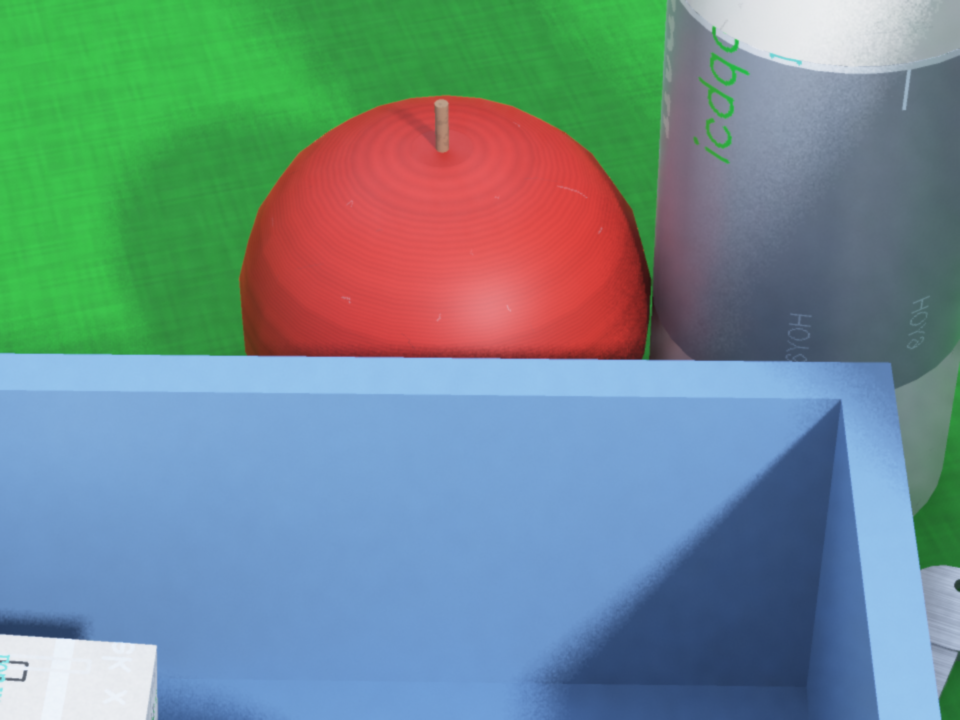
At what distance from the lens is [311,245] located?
469mm

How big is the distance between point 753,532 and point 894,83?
80mm

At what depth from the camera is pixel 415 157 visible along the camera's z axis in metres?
0.47

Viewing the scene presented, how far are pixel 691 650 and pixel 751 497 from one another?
0.132 ft

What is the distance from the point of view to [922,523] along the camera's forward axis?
0.50 metres

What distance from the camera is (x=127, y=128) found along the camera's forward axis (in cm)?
59.9

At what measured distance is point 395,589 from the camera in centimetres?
45.3

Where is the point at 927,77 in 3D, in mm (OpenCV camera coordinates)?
(74, -47, 425)

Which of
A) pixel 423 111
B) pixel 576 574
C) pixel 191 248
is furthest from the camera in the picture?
pixel 191 248

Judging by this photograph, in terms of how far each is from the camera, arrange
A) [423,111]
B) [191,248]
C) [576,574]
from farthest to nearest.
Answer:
[191,248] → [423,111] → [576,574]

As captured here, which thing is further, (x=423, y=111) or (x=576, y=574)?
(x=423, y=111)

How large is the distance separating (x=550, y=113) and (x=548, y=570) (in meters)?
0.18

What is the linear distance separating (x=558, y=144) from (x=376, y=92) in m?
0.13

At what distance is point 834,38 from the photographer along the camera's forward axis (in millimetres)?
417

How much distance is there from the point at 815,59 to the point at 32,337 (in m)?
0.20

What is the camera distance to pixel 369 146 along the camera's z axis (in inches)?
18.77

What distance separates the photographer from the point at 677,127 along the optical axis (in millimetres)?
453

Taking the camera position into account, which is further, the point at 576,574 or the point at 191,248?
the point at 191,248

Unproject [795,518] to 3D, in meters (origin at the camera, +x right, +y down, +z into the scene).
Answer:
(0.054, 0.027, 0.439)

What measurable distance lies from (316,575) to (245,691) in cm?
3.2

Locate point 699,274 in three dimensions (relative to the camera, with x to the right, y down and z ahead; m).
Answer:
(0.040, -0.015, 0.465)

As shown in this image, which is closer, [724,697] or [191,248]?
[724,697]

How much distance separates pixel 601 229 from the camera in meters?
0.47
